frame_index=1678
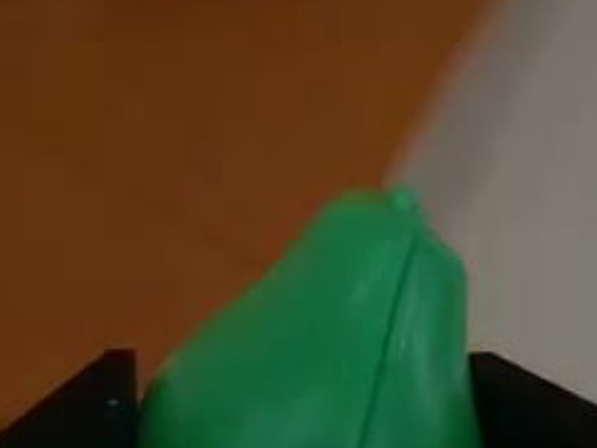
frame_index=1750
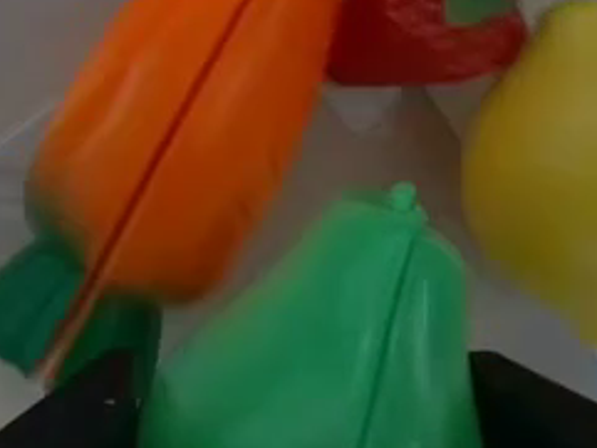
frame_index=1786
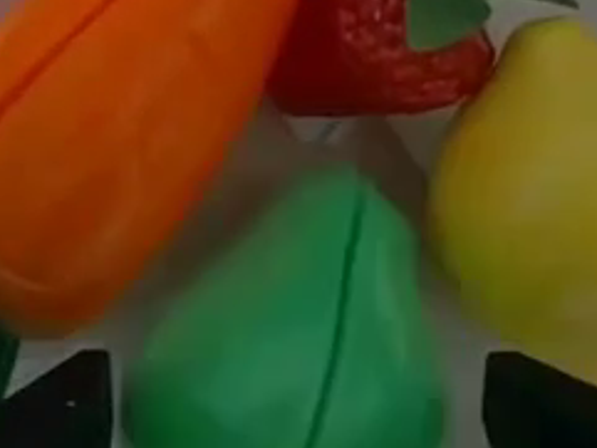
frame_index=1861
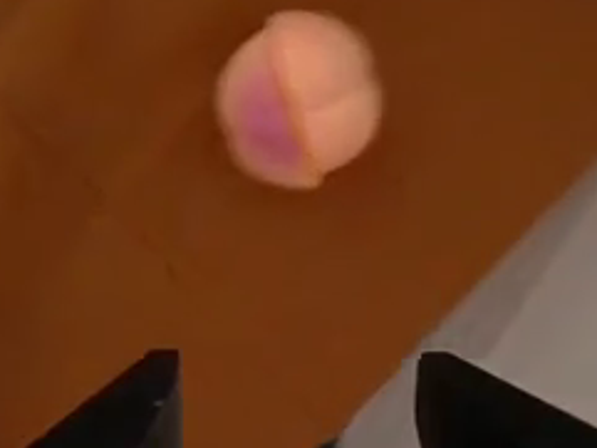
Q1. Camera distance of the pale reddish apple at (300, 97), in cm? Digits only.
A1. 24.6

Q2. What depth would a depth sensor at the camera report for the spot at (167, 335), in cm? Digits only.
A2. 28.1

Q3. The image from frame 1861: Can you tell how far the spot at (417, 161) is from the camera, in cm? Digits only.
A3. 29.7

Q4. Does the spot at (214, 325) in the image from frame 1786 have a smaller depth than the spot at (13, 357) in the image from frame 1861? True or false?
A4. True.

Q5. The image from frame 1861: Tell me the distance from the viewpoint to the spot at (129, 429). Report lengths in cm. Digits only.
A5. 7.8

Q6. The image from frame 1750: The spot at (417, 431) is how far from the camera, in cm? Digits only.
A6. 9.0

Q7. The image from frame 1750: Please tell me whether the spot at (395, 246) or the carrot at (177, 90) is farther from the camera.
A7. carrot at (177, 90)

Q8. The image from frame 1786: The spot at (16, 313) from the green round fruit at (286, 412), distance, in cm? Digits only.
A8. 3.7

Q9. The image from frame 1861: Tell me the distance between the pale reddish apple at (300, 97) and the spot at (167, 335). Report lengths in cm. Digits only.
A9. 9.7

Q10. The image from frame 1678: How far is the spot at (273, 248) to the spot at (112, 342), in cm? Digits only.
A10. 4.8

